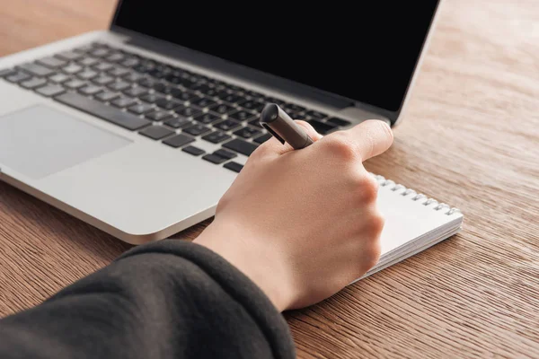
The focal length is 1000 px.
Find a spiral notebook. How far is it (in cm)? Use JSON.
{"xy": [410, 223], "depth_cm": 68.7}
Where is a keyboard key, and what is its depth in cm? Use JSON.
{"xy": [102, 111], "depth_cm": 85.3}
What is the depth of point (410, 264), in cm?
67.5
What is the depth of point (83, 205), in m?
0.702
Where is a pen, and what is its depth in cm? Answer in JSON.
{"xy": [284, 126], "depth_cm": 62.5}
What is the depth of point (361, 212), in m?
0.631
